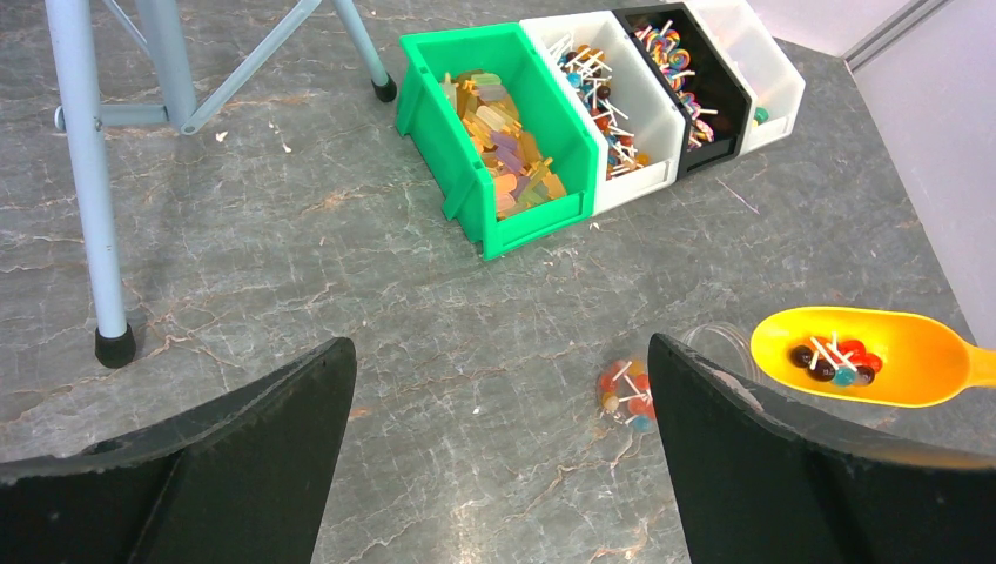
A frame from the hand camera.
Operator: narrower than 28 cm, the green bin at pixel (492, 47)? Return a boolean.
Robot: True
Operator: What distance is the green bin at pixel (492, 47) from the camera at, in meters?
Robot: About 0.444 m
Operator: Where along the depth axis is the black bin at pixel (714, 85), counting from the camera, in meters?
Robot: About 0.571 m
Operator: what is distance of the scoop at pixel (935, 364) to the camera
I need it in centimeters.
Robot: About 31.7 cm
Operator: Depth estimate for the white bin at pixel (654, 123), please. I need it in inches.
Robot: About 20.0 in
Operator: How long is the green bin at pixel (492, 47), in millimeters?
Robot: About 185 mm
